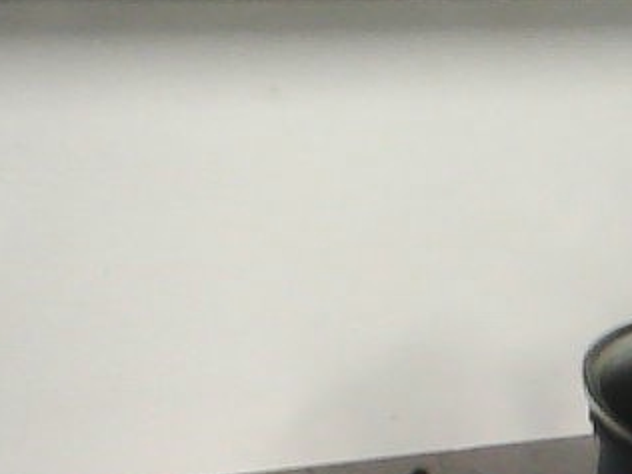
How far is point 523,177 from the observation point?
558 millimetres

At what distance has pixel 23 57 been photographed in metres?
0.49

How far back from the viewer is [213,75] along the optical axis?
0.51 metres

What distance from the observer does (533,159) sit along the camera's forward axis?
556mm

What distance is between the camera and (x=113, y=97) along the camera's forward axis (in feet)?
1.65

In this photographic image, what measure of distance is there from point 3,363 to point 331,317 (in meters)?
0.18

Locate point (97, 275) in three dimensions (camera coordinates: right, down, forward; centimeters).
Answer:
(-11.5, 2.0, 52.9)

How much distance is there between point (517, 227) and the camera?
566 mm

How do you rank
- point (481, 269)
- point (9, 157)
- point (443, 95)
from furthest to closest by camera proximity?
point (481, 269)
point (443, 95)
point (9, 157)

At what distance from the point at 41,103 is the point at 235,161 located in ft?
0.32

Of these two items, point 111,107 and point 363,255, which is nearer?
point 111,107

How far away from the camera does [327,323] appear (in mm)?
563

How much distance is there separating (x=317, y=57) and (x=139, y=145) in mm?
102

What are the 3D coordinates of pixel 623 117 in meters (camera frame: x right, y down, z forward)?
(0.176, -0.069, 0.558)

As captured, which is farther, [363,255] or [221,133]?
[363,255]

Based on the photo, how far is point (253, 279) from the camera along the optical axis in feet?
1.79

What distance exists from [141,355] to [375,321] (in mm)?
133

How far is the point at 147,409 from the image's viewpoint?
21.95 inches

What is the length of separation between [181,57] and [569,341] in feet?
0.94

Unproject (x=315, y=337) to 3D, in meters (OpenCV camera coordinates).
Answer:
(-0.001, 0.057, 0.564)

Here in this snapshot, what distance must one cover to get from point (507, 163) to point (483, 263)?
60 millimetres

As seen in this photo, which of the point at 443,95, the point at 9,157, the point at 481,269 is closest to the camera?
the point at 9,157
